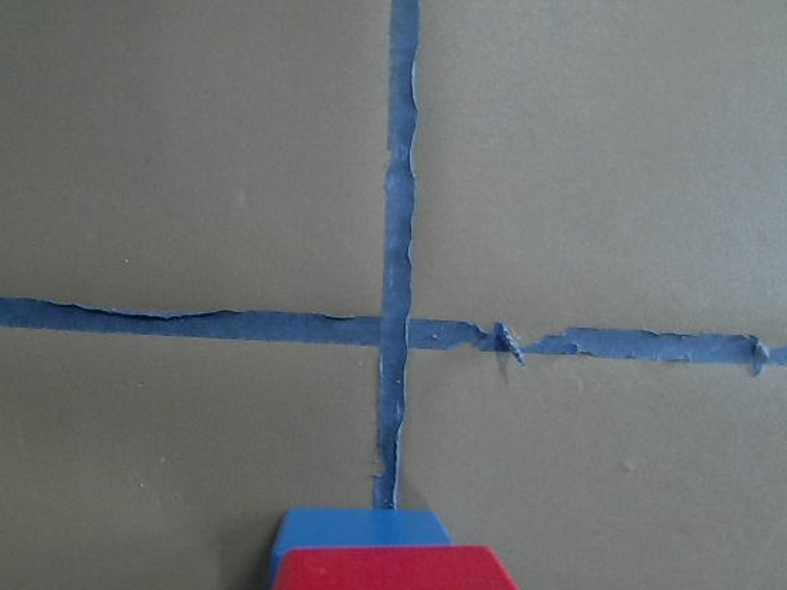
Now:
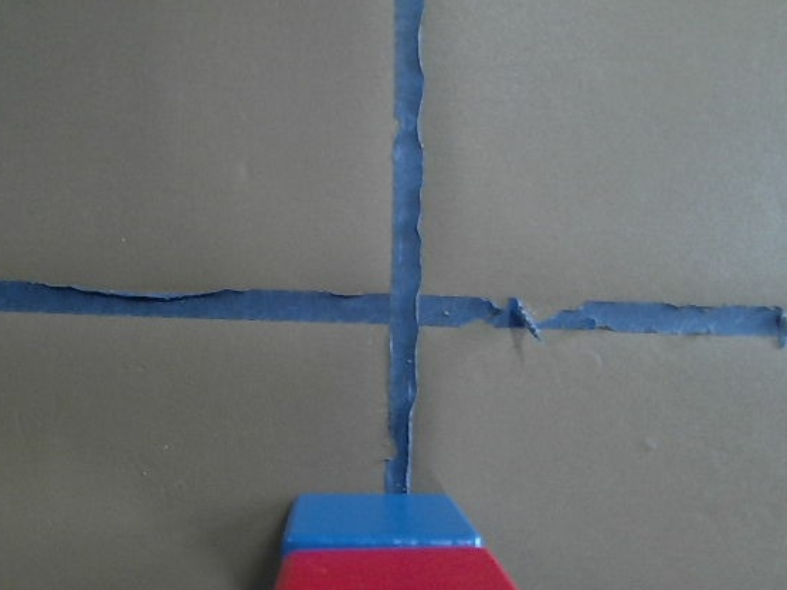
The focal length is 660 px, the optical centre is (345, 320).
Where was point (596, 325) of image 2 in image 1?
[578, 350]
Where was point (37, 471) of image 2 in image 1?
[38, 482]
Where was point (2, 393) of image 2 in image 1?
[6, 406]
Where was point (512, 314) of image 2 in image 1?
[498, 338]
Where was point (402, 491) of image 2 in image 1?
[389, 507]
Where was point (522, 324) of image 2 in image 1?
[507, 348]
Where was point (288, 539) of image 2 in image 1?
[277, 552]
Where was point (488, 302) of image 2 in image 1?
[475, 327]
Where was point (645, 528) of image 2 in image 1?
[623, 547]
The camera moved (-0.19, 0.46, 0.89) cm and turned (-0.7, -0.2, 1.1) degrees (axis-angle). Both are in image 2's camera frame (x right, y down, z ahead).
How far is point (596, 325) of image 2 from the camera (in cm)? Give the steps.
Match in image 1: (578, 350)
Lens distortion: small
With the camera's turn undone = (578, 350) rotated by (0.7, 0.2, -1.1) degrees = (581, 337)
Parallax in x = 581 − 596 = -15 px
Pixels from centre = 581 − 345 = 236 px
Depth = (focal length × move right − pixels from centre × move ahead) ÷ parallax = (660 × (-0.19) − 236 × 0.89) ÷ (-15) = (-125.4 − 210.04) ÷ (-15) = -335.44 ÷ (-15) = 22.4 cm
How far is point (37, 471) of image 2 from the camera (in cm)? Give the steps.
Match in image 1: (38, 482)
Lens distortion: small
With the camera's turn undone = (38, 482) rotated by (0.7, 0.2, -1.1) degrees = (45, 479)
Parallax in x = 45 − 37 = 8 px, too small to triangulate
Depth by eye ≈ 20.6 cm
